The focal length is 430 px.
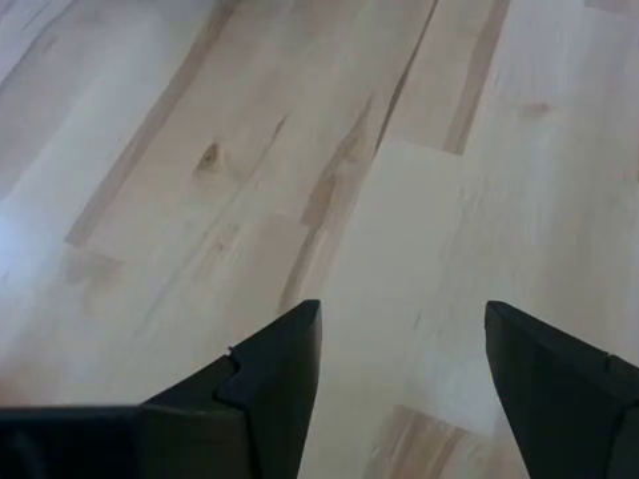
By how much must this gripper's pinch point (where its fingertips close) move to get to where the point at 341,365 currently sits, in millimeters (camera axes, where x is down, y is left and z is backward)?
(33, 12, -72)

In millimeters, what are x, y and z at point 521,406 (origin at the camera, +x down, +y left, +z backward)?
(34, -40, -82)

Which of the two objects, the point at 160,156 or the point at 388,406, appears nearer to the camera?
the point at 388,406

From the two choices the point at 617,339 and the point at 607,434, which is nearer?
the point at 607,434

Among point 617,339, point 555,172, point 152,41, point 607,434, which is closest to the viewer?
point 607,434

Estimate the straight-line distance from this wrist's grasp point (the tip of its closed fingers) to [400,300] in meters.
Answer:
0.082

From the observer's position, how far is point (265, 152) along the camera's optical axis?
229mm

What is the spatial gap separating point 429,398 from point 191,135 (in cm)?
17.9

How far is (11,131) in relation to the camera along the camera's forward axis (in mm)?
253

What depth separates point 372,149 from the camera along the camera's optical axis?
8.75 inches

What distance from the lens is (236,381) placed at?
6.6cm

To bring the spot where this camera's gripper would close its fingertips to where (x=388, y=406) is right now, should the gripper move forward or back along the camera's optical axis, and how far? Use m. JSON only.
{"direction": "forward", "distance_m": 0.063}

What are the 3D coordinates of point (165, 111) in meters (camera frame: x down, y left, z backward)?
(-0.071, 0.084, -0.248)

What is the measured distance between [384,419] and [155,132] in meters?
0.187

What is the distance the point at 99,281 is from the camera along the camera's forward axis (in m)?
0.210

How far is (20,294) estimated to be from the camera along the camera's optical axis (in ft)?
0.695

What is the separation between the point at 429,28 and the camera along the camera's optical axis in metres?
0.254

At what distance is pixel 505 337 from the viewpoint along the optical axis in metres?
0.088

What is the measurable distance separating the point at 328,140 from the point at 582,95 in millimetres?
142

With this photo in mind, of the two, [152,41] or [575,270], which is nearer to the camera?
[575,270]

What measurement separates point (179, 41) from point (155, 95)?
42 mm

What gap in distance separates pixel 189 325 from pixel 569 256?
174 millimetres

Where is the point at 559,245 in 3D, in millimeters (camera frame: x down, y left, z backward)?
(3, -112, -189)

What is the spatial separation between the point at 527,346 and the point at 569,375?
14 mm

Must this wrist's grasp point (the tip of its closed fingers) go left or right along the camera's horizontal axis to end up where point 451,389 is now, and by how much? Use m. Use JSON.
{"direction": "right", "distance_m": 0.033}

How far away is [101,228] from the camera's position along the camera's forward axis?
0.222m

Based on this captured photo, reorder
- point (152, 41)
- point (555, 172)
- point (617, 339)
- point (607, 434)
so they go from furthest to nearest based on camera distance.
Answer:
1. point (152, 41)
2. point (555, 172)
3. point (617, 339)
4. point (607, 434)
